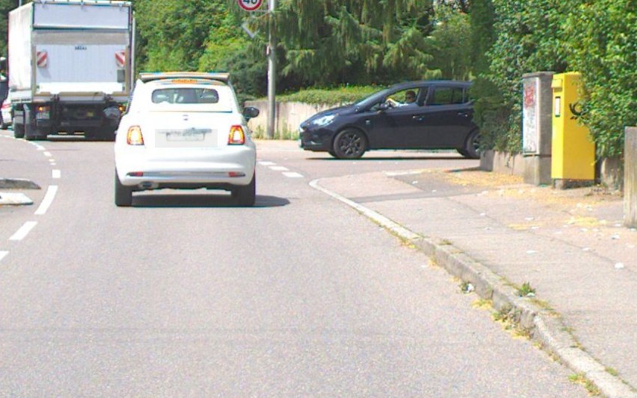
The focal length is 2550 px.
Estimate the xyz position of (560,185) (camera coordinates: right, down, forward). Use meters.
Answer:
(2.85, -0.16, 30.04)

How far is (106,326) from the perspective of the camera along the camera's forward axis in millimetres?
15127

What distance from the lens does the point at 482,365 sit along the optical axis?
13.1 meters

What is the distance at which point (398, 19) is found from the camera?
61.3 m

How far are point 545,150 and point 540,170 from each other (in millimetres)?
405

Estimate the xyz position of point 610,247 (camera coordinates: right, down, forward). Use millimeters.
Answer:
(2297, 380, 20075)

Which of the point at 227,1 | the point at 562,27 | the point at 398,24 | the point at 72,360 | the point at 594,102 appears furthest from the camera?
the point at 227,1

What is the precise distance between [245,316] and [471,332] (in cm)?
166

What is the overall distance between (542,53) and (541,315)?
674 inches

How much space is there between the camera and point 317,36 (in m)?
59.7

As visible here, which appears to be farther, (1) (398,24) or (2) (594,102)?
(1) (398,24)

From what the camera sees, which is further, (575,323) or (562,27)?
(562,27)

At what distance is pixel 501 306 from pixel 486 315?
1.45 feet

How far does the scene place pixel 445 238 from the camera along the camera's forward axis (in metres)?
22.2

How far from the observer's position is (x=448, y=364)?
1324 cm

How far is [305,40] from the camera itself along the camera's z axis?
60.8 meters

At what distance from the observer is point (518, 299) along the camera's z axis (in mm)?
16274

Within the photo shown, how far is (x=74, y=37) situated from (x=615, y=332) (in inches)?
2073

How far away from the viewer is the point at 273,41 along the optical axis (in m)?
63.1

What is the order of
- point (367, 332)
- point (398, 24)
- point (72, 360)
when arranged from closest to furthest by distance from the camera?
point (72, 360) → point (367, 332) → point (398, 24)

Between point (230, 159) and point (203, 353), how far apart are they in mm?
14908

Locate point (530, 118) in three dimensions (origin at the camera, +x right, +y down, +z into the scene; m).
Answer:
(2.79, -1.06, 33.58)

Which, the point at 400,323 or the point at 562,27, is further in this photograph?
the point at 562,27
